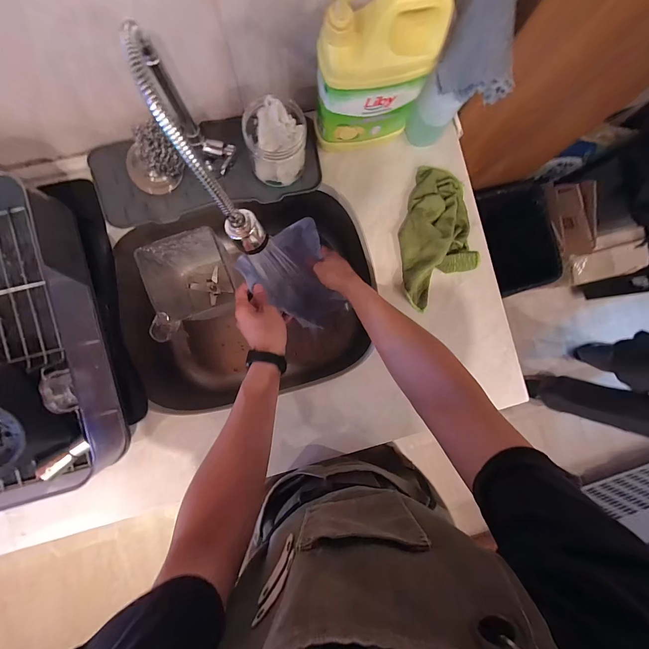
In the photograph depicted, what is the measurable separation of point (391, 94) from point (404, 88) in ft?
0.063

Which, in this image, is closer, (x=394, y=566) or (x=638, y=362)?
(x=394, y=566)

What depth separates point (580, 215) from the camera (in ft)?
3.126

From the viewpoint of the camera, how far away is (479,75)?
36.8cm

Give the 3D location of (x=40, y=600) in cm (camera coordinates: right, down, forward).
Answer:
(-119.5, 116.1, 128.4)

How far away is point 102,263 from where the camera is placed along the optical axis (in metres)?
0.511

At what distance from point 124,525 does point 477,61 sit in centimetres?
187.1

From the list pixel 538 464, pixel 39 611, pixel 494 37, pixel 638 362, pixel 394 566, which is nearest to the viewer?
pixel 394 566

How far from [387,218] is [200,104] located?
13.64 inches

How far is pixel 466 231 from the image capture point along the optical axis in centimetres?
53.0

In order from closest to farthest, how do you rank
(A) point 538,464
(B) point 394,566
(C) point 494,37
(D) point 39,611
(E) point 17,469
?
(B) point 394,566 → (A) point 538,464 → (C) point 494,37 → (E) point 17,469 → (D) point 39,611

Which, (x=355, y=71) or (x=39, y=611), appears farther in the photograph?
(x=39, y=611)

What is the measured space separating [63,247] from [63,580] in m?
1.647

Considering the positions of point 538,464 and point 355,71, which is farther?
point 355,71

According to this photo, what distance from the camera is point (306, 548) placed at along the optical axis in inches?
9.92

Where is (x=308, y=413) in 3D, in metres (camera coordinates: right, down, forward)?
(-0.028, 0.153, 0.522)

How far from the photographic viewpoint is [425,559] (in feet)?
0.777

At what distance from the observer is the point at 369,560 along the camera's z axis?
0.241 meters

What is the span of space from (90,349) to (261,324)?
25.6 cm

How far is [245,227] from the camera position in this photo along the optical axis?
0.399 meters

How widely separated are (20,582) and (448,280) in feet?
6.550

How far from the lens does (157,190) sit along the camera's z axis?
0.526 m

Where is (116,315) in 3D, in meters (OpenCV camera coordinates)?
(-0.352, -0.016, 0.517)
